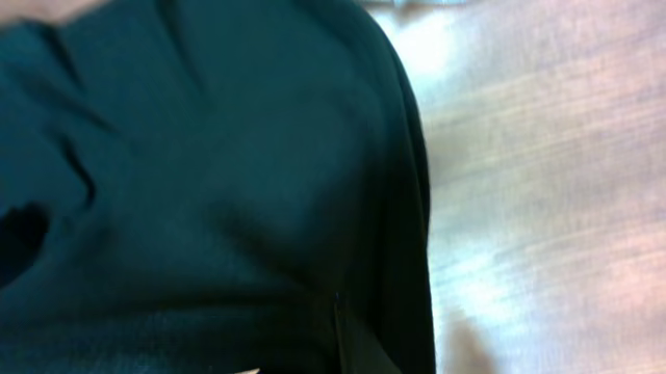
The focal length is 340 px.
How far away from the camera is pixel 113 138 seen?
0.39 meters

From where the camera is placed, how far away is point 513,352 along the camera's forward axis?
36.9 cm

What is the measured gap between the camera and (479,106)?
1.055 ft

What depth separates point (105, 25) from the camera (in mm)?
368

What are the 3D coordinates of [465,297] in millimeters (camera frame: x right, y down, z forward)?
(148, 122, 366)

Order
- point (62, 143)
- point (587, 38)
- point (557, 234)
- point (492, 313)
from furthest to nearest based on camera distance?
point (62, 143) > point (492, 313) > point (557, 234) > point (587, 38)

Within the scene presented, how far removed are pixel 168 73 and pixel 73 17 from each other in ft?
0.42

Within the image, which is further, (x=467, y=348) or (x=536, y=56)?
(x=467, y=348)

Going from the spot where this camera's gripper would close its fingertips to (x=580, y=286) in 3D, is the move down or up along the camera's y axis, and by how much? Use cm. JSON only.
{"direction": "down", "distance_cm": 6.8}

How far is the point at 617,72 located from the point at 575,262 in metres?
0.18

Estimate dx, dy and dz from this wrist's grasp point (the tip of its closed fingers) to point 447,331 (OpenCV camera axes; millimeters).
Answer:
(133, 130, 283)

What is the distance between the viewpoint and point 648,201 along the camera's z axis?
314 mm

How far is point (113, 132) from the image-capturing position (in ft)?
1.27

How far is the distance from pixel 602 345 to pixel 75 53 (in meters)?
0.66

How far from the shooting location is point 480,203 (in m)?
0.34

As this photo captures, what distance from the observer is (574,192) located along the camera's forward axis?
0.32 metres

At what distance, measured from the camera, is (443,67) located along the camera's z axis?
1.049ft

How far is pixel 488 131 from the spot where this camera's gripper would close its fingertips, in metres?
0.29

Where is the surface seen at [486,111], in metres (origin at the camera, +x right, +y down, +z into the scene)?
(0.150, -0.071, 0.322)

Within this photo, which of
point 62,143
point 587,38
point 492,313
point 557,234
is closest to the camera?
point 587,38

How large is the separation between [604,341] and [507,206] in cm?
17.9

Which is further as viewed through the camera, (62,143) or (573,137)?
(62,143)

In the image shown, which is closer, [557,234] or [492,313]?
[557,234]

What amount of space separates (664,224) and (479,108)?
0.673 feet

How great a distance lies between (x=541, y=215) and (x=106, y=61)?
0.49 meters

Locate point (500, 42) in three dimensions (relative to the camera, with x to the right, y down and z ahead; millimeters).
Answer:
(156, -132, 307)

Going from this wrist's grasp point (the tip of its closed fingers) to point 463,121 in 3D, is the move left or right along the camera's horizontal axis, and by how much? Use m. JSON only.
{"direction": "right", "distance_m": 0.130}
